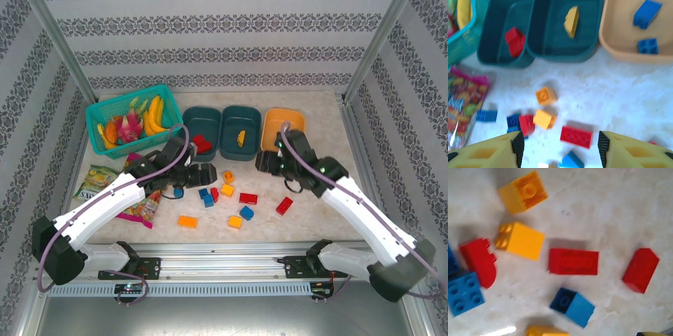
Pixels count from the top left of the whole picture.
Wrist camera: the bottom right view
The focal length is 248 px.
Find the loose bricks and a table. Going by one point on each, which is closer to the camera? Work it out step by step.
Loose bricks: pixel (573, 261), depth ≈ 30.2 cm
Table: pixel (649, 195), depth ≈ 40.1 cm
Comparison: 30.2 < 40.1
Closer to the camera: loose bricks
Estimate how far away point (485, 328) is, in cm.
27.2
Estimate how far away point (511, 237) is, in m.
0.250
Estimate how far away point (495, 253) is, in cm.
27.5
